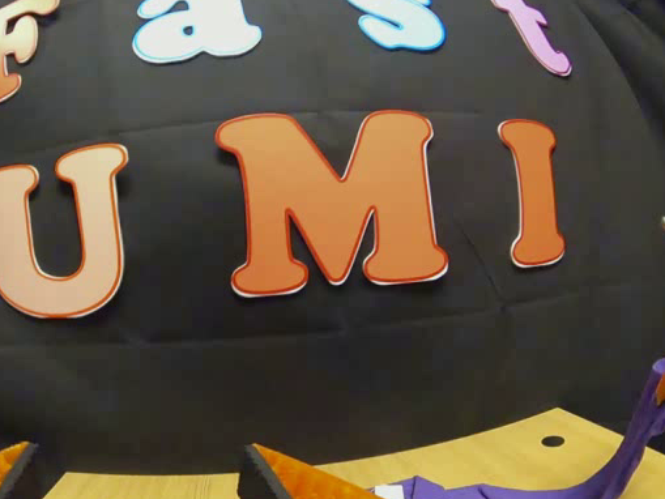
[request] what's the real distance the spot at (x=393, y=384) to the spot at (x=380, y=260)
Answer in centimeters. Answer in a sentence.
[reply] The estimated distance from the spot at (x=380, y=260) to the spot at (x=393, y=384) is 26.3 centimeters.
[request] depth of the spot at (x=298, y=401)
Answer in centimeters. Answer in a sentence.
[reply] In this image, the depth of the spot at (x=298, y=401) is roughly 71.8 centimeters.
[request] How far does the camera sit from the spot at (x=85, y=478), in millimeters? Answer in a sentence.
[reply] Looking through the camera, the spot at (x=85, y=478) is about 611 millimeters away.
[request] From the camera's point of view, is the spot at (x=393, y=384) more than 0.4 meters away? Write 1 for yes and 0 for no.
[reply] 1
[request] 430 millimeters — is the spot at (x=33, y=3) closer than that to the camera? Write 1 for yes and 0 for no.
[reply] 0
